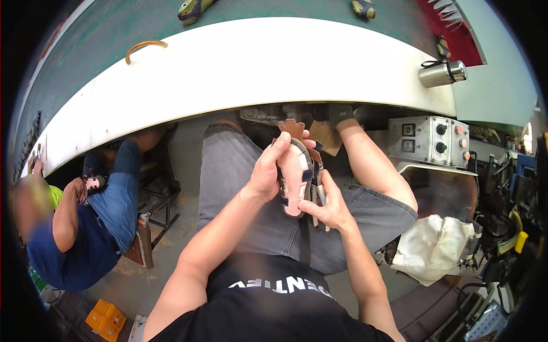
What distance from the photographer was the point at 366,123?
1149 mm

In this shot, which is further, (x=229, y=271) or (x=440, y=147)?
(x=440, y=147)

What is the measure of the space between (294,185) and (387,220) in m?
0.261

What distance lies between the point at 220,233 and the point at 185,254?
0.099 meters

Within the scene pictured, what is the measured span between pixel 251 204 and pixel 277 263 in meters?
0.143

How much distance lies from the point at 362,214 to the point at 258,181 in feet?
0.924

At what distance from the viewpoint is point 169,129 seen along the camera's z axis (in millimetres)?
966

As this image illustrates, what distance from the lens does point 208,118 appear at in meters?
1.059

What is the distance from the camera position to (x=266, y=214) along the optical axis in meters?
0.419

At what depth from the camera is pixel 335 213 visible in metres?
0.324

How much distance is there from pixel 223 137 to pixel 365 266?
18.01 inches

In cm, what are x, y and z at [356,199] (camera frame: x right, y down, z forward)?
(20.4, 6.2, 44.0)

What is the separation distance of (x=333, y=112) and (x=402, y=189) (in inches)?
13.15

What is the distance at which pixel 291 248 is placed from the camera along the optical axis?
0.378 m

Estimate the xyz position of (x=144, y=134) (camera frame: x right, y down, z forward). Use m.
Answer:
(-0.631, -0.192, 0.619)

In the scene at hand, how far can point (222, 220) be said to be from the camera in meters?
0.306

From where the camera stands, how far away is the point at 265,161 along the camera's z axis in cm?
27.8

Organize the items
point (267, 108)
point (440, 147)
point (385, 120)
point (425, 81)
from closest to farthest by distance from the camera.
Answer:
point (425, 81), point (440, 147), point (267, 108), point (385, 120)

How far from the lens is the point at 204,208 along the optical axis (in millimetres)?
417

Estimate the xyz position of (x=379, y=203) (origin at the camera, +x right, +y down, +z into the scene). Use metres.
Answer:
(0.253, 0.071, 0.396)

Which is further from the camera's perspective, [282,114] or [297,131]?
[282,114]

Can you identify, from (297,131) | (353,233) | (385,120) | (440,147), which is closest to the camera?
(297,131)

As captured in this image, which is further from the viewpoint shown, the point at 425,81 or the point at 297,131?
the point at 425,81
